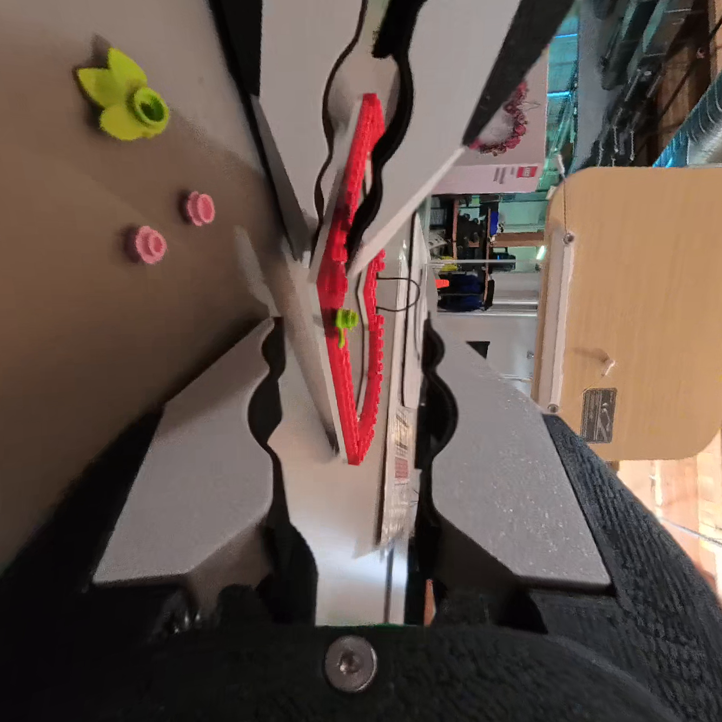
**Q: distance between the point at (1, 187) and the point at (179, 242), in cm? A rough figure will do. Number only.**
4

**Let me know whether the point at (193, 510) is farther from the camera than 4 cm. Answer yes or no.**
Yes

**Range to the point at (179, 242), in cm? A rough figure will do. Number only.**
11

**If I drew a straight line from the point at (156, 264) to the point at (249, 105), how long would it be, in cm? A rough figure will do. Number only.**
7

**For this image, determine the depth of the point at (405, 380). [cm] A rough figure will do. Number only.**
48

